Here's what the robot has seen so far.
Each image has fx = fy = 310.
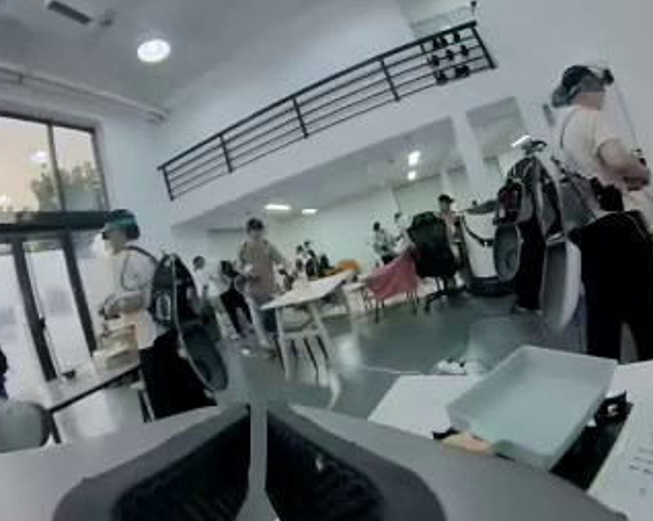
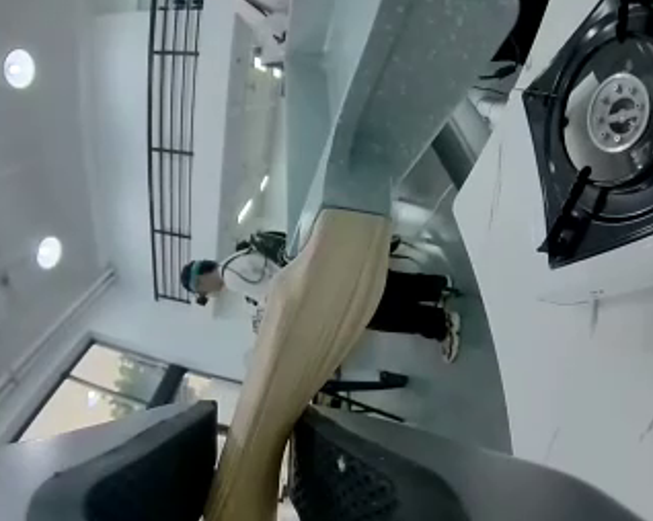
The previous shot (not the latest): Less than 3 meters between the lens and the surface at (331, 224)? No.
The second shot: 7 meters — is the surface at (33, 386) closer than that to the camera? Yes.
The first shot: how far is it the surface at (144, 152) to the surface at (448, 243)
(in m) Roughly 5.38 meters.
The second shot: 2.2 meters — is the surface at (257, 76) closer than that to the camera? No.
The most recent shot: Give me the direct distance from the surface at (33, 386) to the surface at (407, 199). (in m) Roughly 5.74 meters.
